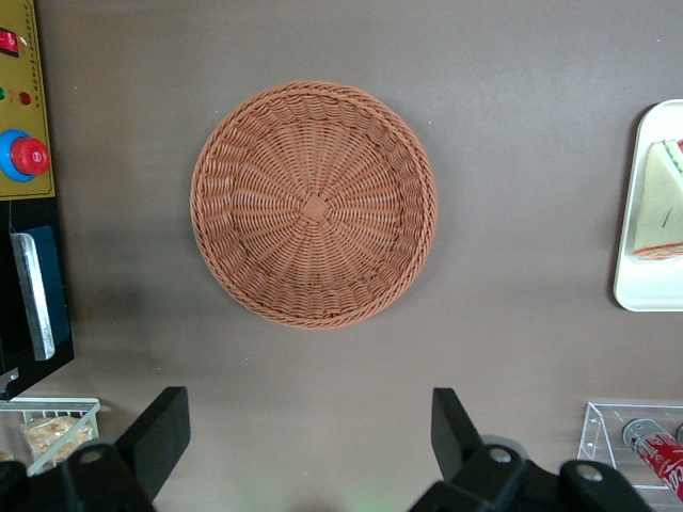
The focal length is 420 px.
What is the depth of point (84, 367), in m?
0.61
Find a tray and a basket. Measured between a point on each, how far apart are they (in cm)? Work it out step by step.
Tray: at (646, 285), depth: about 54.1 cm
Basket: at (314, 191), depth: about 52.1 cm
Gap across the image: about 45.1 cm
Depth gap = 54.1 - 52.1 = 2.0 cm
Straight-line distance = sqrt(gap across the image^2 + depth gap^2) = sqrt(45.1^2 + 2.0^2) = 45.1 cm
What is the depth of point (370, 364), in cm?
59.1
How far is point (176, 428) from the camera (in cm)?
14.0
